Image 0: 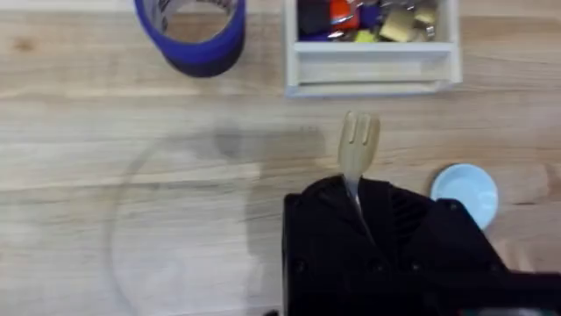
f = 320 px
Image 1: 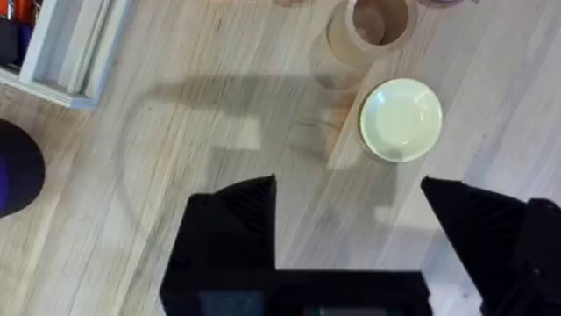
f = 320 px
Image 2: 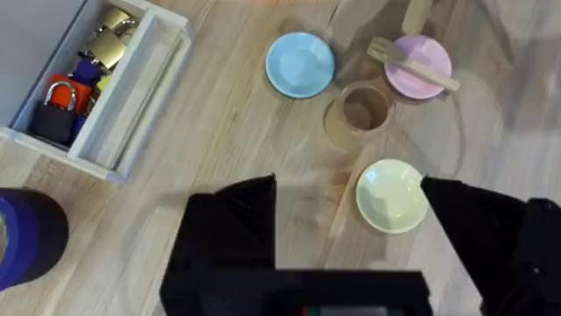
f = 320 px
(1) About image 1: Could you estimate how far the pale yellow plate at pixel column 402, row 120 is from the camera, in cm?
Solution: 31.3
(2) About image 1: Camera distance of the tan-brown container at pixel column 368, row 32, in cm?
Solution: 30.0
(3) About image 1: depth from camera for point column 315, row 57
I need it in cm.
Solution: 30.4
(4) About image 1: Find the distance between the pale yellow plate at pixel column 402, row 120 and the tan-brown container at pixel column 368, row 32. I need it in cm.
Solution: 9.1
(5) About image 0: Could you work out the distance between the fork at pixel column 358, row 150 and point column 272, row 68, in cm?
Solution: 20.1
